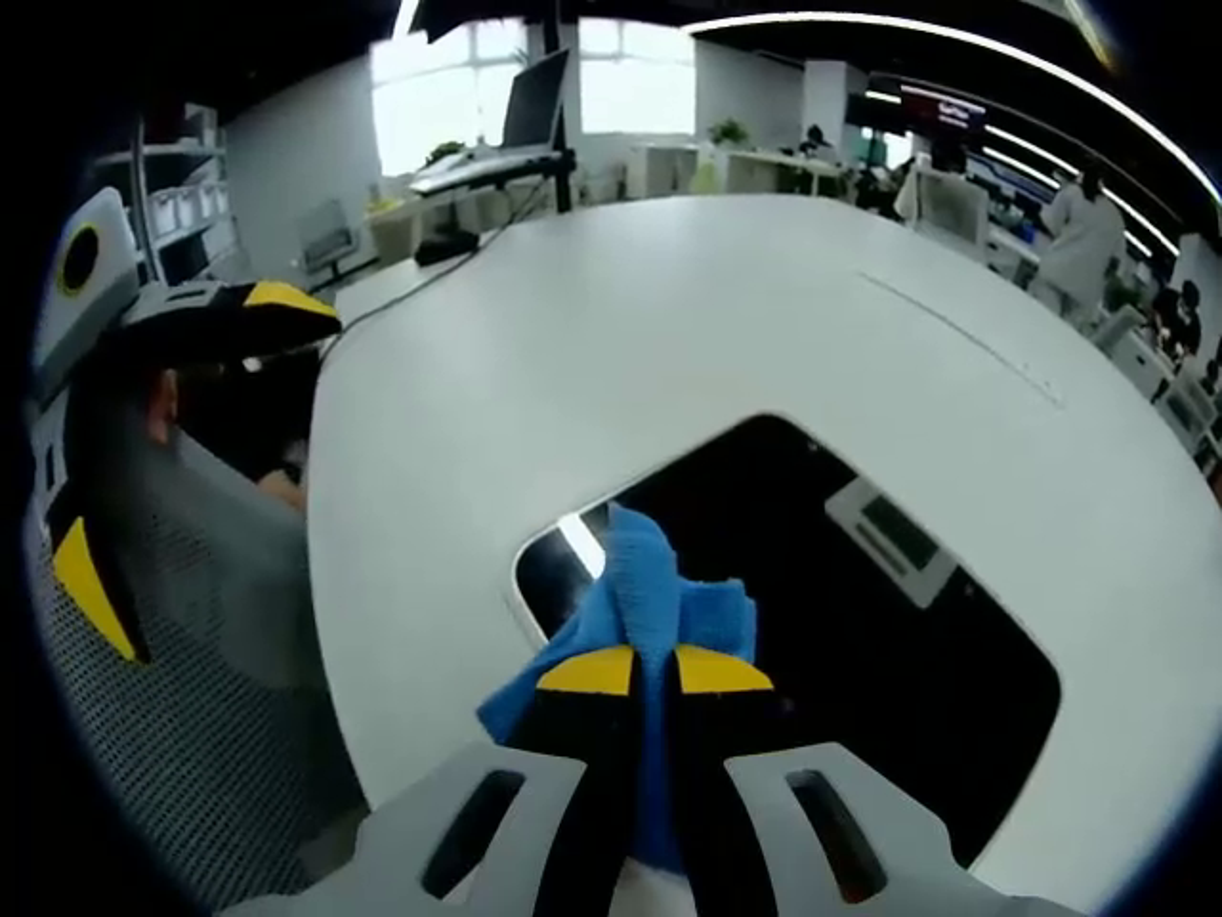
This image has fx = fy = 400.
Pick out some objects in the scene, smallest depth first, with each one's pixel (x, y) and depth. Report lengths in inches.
1. black glass scale: [884, 648], 4.8 in
2. green potted plant: [728, 130], 119.9 in

